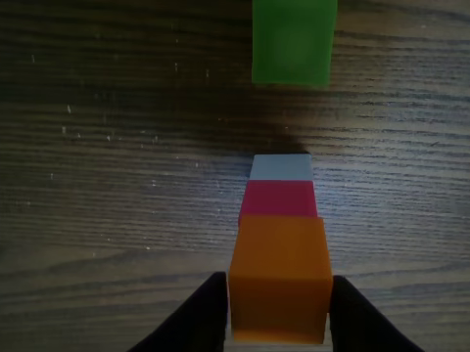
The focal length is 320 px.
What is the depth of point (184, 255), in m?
0.17
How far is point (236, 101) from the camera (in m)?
0.14
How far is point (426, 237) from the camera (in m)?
0.16
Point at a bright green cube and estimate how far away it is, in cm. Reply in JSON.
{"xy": [293, 22], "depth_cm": 9.8}
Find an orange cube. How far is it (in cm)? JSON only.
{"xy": [279, 273], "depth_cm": 7.9}
